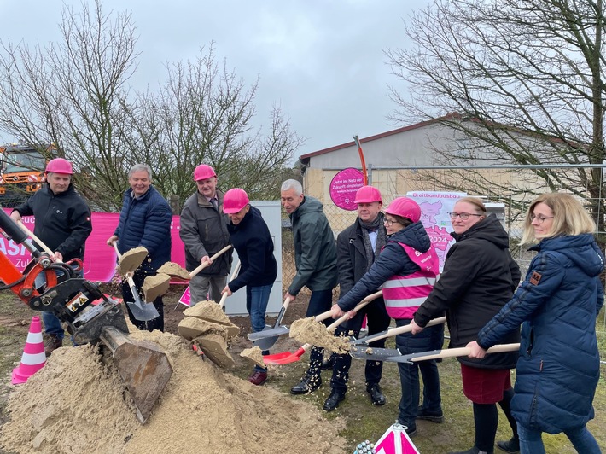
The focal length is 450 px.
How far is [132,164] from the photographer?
28.4ft

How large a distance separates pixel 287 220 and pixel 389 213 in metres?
7.02

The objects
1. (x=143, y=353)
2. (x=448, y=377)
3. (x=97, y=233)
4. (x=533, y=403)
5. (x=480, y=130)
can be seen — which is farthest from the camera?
(x=480, y=130)

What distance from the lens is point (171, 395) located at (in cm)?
303

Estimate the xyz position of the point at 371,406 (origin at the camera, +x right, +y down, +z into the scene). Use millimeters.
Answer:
(596, 1560, 3924)

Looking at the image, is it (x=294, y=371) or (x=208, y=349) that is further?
(x=294, y=371)

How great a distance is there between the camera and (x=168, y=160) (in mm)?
8852

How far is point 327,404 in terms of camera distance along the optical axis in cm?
386

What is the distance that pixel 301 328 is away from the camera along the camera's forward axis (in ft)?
10.4

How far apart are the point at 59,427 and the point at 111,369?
48 cm

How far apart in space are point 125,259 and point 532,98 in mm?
7730

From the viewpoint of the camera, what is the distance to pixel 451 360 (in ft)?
16.8

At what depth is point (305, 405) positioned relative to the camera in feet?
12.6

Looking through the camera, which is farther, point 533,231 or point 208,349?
point 208,349

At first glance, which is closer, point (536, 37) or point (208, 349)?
point (208, 349)

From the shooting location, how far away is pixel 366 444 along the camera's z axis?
2.46 meters

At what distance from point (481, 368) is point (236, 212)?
236cm

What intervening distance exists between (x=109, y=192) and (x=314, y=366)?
20.0 feet

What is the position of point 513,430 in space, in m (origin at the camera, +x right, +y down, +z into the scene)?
(1.52, 1.47, 3.27)

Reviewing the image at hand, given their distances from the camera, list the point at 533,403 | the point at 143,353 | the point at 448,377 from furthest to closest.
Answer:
1. the point at 448,377
2. the point at 143,353
3. the point at 533,403

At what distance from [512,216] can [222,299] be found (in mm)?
4697

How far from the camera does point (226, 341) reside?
11.4 ft

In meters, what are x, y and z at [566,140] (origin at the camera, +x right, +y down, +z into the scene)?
(4.92, -1.62, 8.45)
